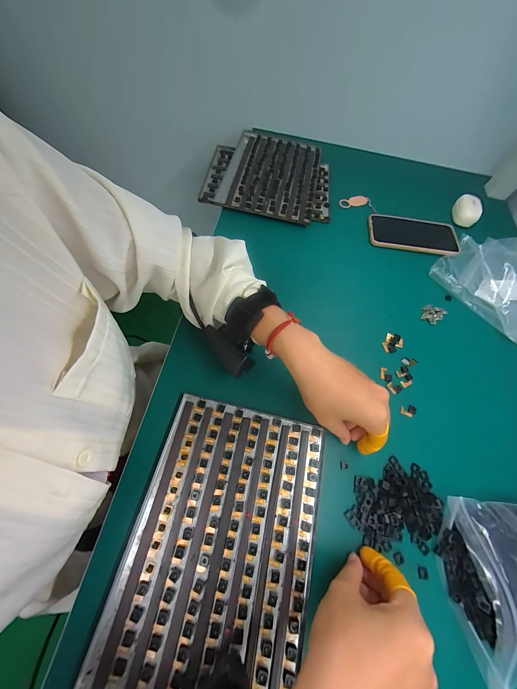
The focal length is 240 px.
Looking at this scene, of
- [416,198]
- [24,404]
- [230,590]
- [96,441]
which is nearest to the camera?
[24,404]

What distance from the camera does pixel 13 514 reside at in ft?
0.481

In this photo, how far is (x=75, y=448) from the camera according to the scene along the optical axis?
0.598 ft

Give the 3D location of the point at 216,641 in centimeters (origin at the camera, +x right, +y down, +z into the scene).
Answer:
(-3.7, 26.2, 20.9)

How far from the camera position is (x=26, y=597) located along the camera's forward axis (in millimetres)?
185

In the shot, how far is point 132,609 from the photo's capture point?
0.704ft

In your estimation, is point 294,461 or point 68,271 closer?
point 68,271

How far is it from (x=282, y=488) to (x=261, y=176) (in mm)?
532

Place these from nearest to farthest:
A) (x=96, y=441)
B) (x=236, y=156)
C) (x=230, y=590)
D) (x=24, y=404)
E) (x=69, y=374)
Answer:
(x=24, y=404) < (x=69, y=374) < (x=96, y=441) < (x=230, y=590) < (x=236, y=156)

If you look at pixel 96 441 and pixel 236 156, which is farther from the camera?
pixel 236 156

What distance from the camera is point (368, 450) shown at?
0.259m

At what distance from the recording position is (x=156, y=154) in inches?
26.76

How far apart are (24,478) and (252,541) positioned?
20.4 centimetres

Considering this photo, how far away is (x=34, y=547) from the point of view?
0.520 ft

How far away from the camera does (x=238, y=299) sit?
0.833 ft

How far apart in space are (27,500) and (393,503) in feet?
1.053

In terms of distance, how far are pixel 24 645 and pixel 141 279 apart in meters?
0.503

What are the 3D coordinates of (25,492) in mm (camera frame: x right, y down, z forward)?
(-150, 96, 154)

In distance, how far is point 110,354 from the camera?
212 millimetres

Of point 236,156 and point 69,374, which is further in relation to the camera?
point 236,156

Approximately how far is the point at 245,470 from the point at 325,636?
0.134m

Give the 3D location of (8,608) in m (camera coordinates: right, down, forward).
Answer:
(-0.182, 0.192, 0.173)

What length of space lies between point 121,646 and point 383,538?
0.849 ft
